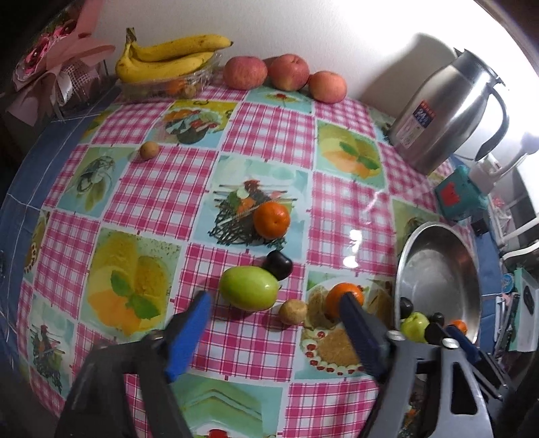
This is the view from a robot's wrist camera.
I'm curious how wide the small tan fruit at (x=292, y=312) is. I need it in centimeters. 2.5 cm
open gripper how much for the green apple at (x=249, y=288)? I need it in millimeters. 50 mm
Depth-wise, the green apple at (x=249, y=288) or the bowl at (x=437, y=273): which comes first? the green apple
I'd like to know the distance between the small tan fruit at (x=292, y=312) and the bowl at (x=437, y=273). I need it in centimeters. 24.4 cm
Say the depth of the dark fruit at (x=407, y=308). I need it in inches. 7.6 in
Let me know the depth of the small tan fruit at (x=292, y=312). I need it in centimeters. 17.4 cm
